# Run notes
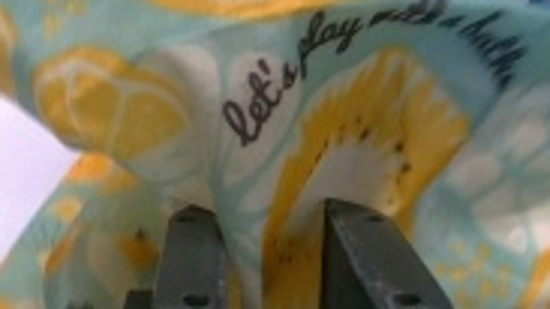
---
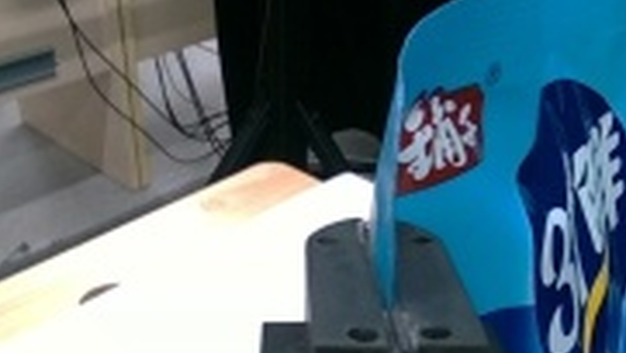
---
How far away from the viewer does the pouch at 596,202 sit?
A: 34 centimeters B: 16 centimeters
B
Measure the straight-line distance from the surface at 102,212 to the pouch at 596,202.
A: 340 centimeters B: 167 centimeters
B
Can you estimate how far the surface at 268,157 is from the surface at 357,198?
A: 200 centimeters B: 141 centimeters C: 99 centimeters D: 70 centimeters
C
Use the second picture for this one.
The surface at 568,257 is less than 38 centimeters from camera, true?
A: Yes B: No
A
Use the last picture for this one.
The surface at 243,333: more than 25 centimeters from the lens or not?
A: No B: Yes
B
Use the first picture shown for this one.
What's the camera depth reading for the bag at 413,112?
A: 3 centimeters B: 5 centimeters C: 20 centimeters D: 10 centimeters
D
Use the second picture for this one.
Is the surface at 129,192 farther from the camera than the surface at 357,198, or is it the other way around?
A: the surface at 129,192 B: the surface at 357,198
A
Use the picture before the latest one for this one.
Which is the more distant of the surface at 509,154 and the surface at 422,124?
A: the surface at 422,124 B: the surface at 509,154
B
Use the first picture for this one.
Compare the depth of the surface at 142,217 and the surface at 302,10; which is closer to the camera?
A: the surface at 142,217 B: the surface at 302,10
B
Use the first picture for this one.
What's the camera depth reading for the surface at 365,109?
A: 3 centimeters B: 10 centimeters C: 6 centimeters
B
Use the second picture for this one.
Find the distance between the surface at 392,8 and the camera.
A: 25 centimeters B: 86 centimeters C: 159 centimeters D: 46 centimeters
C
